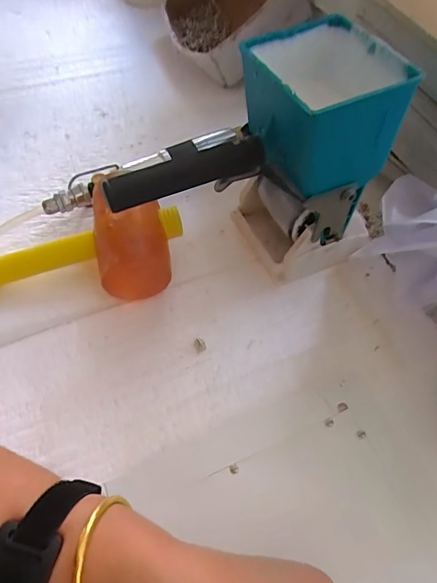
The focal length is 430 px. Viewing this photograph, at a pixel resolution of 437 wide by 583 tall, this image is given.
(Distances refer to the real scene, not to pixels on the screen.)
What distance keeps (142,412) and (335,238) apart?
229mm

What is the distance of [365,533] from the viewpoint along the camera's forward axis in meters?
0.289

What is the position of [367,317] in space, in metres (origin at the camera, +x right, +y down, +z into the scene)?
(0.138, 0.024, 0.397)

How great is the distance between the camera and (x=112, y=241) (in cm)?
37.1

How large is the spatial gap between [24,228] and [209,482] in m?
0.323

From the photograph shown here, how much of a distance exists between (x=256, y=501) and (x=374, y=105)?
28.1 centimetres

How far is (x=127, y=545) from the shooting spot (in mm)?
219

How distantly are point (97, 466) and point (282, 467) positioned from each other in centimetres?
13.6

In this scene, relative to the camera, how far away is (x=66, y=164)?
0.535 meters

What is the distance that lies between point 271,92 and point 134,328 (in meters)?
0.227

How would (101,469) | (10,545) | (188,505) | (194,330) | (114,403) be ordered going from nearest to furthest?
(10,545), (188,505), (101,469), (114,403), (194,330)

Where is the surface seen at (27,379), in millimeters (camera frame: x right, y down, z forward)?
(-161, 74, 361)

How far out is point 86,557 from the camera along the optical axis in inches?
8.52

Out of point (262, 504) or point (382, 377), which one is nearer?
point (262, 504)

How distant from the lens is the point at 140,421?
1.131 ft

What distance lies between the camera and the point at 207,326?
1.312 feet

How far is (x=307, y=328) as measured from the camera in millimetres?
394

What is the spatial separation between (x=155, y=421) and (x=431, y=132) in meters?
0.371

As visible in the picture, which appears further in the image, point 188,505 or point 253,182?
point 253,182

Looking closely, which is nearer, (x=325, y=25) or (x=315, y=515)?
(x=315, y=515)

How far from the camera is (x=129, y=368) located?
373mm

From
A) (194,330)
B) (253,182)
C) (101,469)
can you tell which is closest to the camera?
(101,469)

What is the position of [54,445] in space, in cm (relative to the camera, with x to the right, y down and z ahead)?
(-12.5, 11.7, 32.8)
